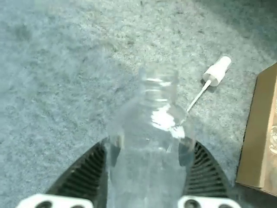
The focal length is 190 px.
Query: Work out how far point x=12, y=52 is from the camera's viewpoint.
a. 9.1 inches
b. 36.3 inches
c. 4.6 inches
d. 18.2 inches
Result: a
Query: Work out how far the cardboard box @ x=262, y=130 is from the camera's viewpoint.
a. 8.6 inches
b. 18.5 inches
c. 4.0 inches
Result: a
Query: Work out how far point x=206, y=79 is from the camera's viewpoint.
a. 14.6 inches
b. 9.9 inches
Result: b
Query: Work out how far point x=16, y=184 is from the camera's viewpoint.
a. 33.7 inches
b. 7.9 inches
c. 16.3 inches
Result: b
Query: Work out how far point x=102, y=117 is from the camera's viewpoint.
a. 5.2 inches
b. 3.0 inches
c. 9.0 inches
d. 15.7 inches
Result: c
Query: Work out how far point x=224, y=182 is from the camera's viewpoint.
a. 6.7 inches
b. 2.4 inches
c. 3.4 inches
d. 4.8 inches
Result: c
